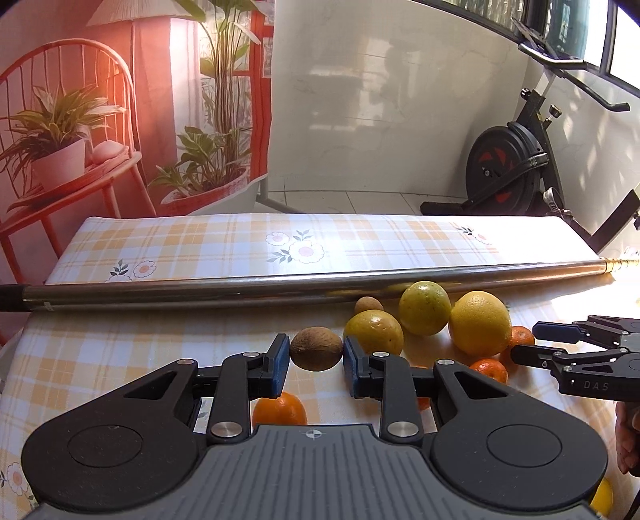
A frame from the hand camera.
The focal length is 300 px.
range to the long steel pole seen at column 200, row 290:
9.6 in.
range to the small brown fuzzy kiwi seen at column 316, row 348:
5.6 in.
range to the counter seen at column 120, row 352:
8.3 in.
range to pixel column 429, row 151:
52.5 in.
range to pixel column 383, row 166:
53.9 in.
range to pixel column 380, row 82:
42.4 in.
